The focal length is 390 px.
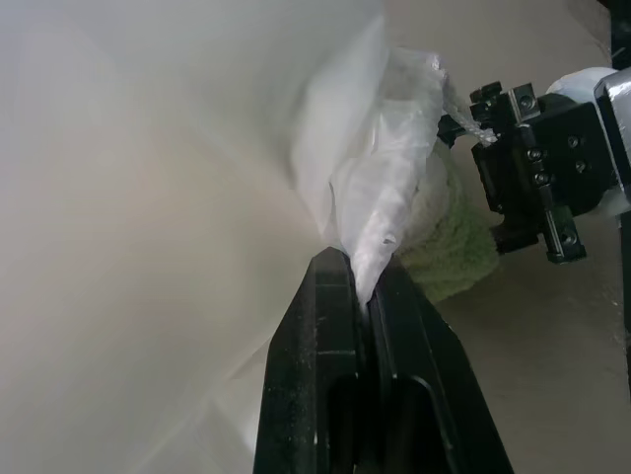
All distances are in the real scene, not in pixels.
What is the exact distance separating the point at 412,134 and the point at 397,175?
0.046ft

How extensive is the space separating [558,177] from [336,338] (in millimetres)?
143

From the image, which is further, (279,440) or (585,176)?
(585,176)

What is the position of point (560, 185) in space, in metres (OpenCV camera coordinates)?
(0.101, -0.022, 0.159)

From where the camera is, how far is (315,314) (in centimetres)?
6.5

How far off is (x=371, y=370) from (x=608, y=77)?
6.46 inches

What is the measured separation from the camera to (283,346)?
0.064 meters

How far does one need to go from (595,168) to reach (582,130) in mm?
17

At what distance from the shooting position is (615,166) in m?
0.155

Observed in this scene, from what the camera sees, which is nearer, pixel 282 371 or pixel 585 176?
pixel 282 371

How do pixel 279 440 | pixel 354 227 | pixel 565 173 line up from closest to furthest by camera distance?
pixel 279 440, pixel 354 227, pixel 565 173

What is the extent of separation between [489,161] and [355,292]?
13.0 cm

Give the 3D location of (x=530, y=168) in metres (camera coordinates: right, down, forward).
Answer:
(0.089, -0.029, 0.160)

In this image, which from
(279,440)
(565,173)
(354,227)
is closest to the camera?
(279,440)

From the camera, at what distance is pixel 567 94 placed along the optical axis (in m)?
0.164

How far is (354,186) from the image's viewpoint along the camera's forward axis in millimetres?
88

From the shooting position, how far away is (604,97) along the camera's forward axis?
151 mm

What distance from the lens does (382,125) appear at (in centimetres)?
9.4

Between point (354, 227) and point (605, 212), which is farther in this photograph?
point (605, 212)

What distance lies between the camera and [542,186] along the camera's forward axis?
0.160 m

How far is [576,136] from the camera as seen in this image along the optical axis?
0.510 feet

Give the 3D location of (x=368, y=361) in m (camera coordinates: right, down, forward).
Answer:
(0.009, 0.020, 0.063)
